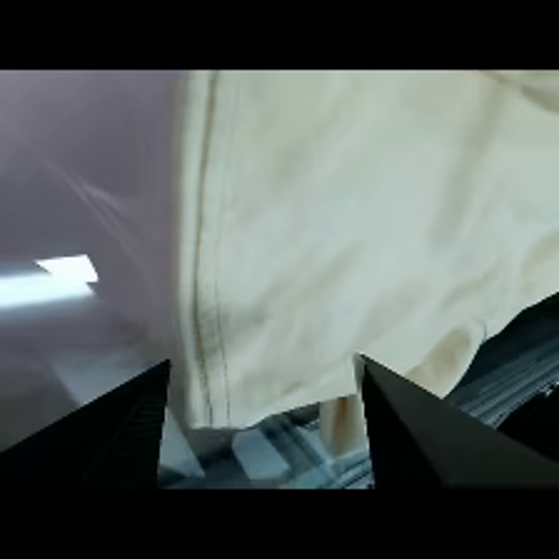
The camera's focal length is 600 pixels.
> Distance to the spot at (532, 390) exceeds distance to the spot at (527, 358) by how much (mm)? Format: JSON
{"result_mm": 111}
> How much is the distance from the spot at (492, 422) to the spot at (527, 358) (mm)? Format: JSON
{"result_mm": 97}
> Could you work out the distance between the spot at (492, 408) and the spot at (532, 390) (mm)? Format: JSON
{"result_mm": 98}
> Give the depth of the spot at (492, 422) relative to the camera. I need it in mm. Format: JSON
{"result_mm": 674}
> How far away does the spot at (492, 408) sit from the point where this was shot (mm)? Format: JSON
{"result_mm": 667}
